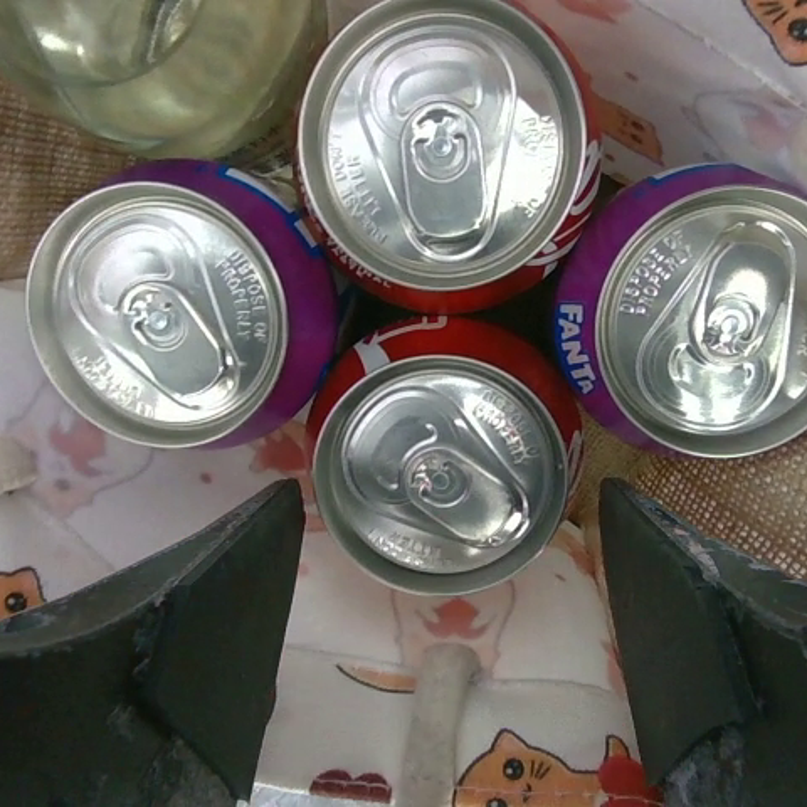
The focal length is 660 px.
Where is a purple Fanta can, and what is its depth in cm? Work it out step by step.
Pixel: (184, 306)
Edge pixels: (27, 303), (337, 303)
Apparent size = 337 - 27 = 310 px
Real size ~ 6.2 cm
Depth = focal length * real size / apparent size = 660 * 6.2 / 310 = 13.2 cm
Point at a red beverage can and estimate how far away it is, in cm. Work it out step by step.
Pixel: (449, 133)
Edge pixels: (298, 156), (601, 156)
Apparent size = 601 - 298 = 303 px
Real size ~ 5.9 cm
Depth = focal length * real size / apparent size = 660 * 5.9 / 303 = 12.9 cm
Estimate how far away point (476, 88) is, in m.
0.12
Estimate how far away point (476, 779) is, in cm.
12.2
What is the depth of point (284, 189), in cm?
14.7
